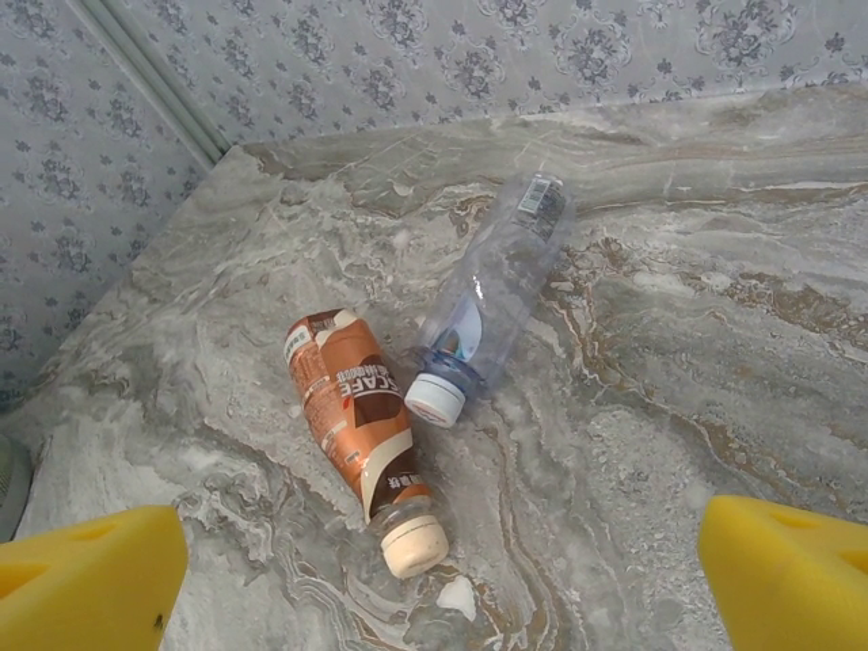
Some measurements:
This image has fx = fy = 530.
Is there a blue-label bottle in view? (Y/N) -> Y.
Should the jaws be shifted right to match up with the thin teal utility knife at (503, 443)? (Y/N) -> I don't see any thin teal utility knife in this image.
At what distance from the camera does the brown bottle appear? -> Maybe 29.1 cm.
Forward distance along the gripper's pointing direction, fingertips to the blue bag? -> There isn't a blue bag in this view.
